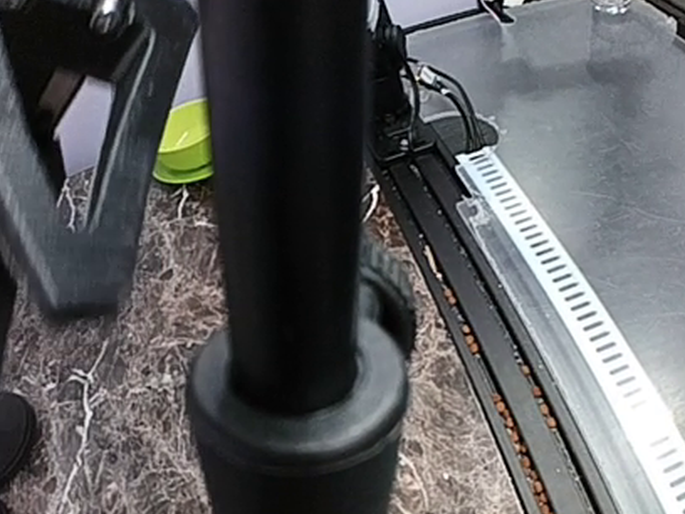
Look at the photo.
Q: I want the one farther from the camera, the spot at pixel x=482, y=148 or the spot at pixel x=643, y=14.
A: The spot at pixel x=643, y=14.
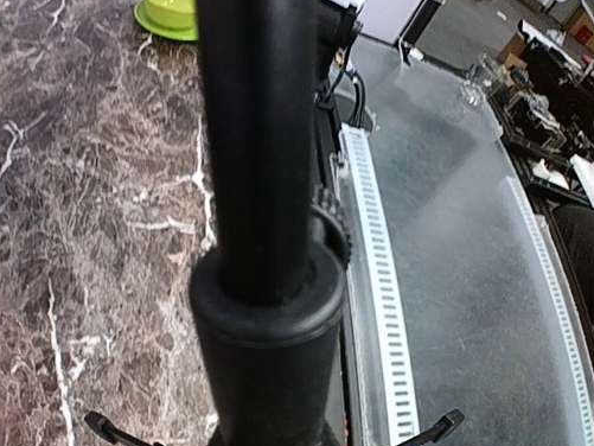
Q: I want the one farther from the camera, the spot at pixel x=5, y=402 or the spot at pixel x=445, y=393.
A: The spot at pixel x=445, y=393.
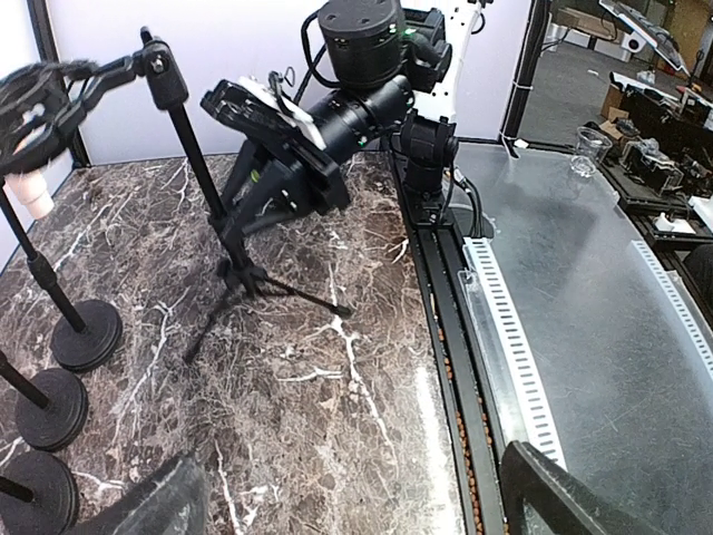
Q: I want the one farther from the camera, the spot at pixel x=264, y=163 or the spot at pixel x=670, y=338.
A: The spot at pixel x=670, y=338.
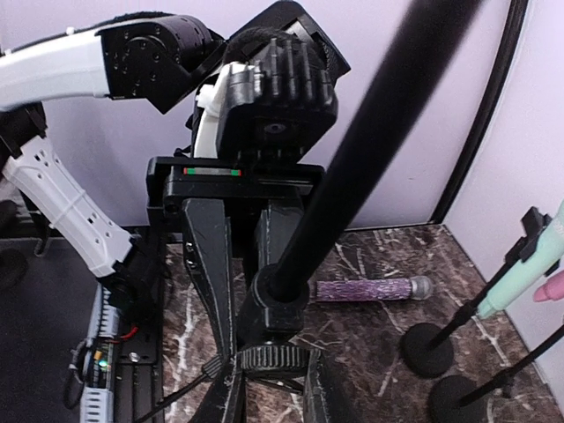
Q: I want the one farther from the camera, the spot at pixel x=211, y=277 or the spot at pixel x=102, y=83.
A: The spot at pixel x=102, y=83.
